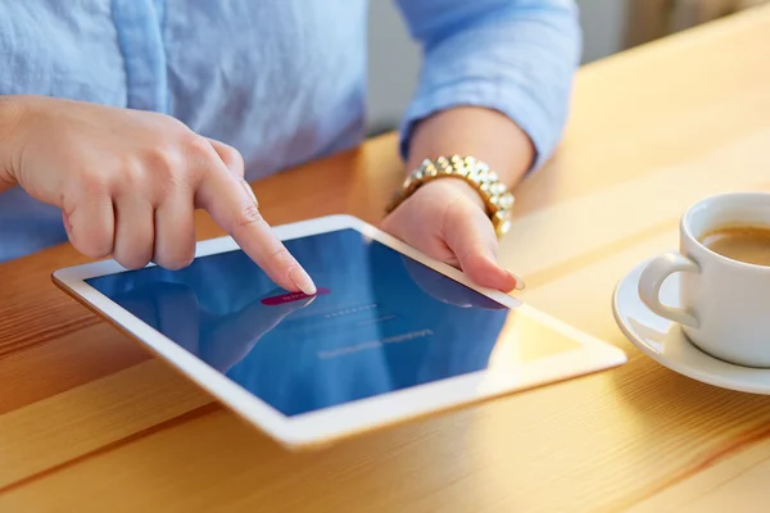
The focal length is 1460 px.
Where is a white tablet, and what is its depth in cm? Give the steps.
Pixel: (335, 331)
Edges: (58, 285), (624, 358)
Apparent size = √((624 − 58)² + (358 − 285)²) = 571 px
True size ≈ 26.3 cm
Depth = focal length × true size / apparent size = 1460 × 26.3 / 571 = 67.2 cm
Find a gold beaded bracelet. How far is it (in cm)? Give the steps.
Pixel: (471, 177)
Edges: (413, 171), (512, 200)
Apparent size = √((512 − 413)² + (200 − 171)²) = 103 px
True size ≈ 6.1 cm
Depth = focal length × true size / apparent size = 1460 × 6.1 / 103 = 86.5 cm
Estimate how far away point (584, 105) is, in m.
1.075
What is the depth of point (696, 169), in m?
0.944
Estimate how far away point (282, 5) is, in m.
0.926
